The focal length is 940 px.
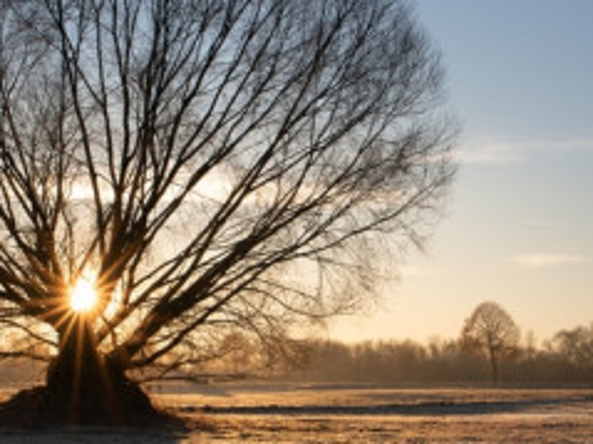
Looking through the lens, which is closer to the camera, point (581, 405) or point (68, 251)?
point (68, 251)

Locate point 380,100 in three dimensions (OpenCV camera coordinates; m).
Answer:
(1.74, -2.51, 19.54)

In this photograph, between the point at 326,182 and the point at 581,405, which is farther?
the point at 581,405

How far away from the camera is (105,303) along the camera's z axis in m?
19.1

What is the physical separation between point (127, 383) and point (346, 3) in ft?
30.0

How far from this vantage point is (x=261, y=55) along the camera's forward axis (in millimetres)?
19138

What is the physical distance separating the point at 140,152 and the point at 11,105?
2698 millimetres

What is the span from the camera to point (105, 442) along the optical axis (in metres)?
14.6

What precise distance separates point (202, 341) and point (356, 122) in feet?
18.0

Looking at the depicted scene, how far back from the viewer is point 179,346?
19.5 meters

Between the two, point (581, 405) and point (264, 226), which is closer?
point (264, 226)

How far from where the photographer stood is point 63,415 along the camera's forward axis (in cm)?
1879

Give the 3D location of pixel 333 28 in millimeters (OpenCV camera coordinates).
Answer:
(759, -3976, 19476)

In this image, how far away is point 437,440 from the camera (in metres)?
15.3

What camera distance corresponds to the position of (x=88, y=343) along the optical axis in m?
19.4

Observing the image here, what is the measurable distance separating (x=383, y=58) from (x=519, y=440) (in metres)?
8.47

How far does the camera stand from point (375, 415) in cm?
2719

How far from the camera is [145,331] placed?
19323 millimetres

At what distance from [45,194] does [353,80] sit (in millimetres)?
6621

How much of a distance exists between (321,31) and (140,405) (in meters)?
8.60

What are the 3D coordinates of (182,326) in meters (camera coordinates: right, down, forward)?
(-2.35, 2.14, 19.32)
